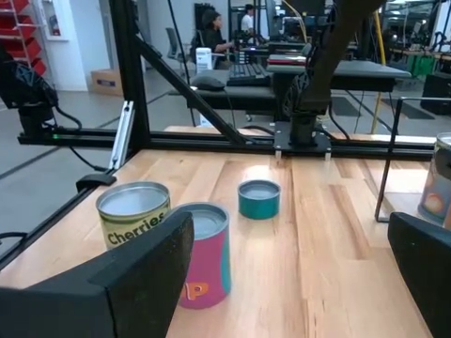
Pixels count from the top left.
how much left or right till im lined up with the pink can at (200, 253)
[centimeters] The lateral move that lines the hand up with the pink can at (200, 253) is 6.9 centimeters left.
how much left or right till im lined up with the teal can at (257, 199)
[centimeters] The lateral move that lines the hand up with the teal can at (257, 199) is 2.3 centimeters left.
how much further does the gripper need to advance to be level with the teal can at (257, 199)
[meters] The axial distance from the jaws to the teal can at (257, 199) is 0.295 meters.
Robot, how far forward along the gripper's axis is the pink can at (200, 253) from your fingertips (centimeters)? The along-axis distance from the fingertips to the pink can at (200, 253) works out to 13.0 centimeters.
